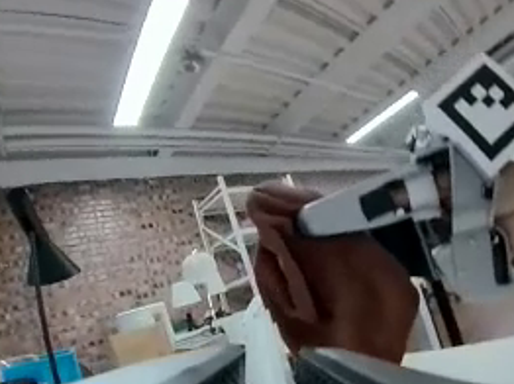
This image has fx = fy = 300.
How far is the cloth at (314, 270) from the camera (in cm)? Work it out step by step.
True size ≈ 11.5 cm
Opposite edges: (254, 265), (409, 278)
Size in pixels = √((409 − 254)² + (278 − 265)²) = 156 px
Distance from the camera = focal length × true size ÷ size in pixels = 300 × 11.5 ÷ 156 = 22.1 cm
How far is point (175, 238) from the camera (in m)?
2.970
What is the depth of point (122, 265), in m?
2.552
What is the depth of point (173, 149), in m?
3.255
